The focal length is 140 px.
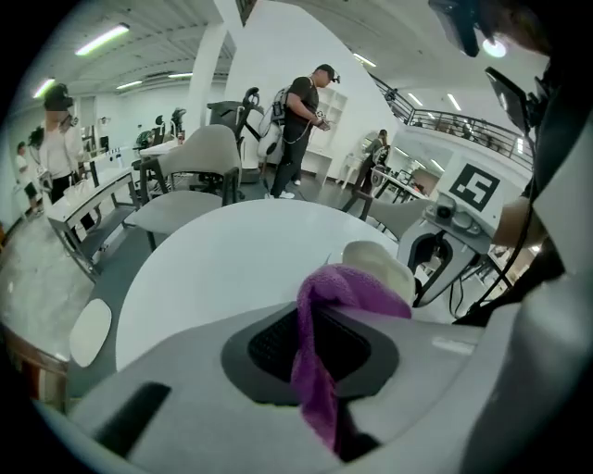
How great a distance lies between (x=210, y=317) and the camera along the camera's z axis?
12.0cm

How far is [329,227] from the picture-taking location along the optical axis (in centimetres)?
30.0

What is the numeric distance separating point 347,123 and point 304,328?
350.4 cm

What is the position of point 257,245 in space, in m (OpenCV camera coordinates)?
(-0.071, 0.019, 0.214)

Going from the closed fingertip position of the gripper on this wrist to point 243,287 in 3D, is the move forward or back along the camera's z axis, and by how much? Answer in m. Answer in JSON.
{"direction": "forward", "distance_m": 0.048}

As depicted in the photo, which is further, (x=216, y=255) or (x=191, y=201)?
(x=191, y=201)

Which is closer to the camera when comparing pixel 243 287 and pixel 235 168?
pixel 243 287

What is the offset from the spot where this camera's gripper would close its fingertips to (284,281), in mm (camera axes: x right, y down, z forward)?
(-32, 12, 72)

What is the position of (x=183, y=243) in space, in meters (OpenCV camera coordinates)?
(-0.176, 0.014, 0.171)

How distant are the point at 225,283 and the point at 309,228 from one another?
18.3cm

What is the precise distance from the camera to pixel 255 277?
6.85 inches

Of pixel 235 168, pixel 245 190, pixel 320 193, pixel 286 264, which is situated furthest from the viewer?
pixel 320 193

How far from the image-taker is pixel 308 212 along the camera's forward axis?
0.322 metres

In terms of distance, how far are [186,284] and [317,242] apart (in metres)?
0.210

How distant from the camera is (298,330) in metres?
0.081

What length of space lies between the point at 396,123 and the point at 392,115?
0.246m

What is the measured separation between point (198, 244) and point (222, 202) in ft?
1.344

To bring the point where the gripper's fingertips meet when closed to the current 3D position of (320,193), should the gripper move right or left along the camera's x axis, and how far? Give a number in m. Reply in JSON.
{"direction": "right", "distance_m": 0.304}

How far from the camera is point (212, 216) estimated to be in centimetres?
22.9

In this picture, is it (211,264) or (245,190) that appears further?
(245,190)

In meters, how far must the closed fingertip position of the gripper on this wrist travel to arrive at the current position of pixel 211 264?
0.141

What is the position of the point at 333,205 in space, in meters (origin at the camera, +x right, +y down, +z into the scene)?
(0.497, -0.469, 2.227)

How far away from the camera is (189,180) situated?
1.468 meters

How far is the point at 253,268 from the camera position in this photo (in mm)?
182

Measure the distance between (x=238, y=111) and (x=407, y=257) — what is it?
1.982 m

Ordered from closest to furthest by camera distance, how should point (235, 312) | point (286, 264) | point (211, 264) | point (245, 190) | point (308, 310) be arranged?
point (308, 310) < point (235, 312) < point (211, 264) < point (286, 264) < point (245, 190)

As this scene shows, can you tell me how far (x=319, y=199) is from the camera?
2212 mm
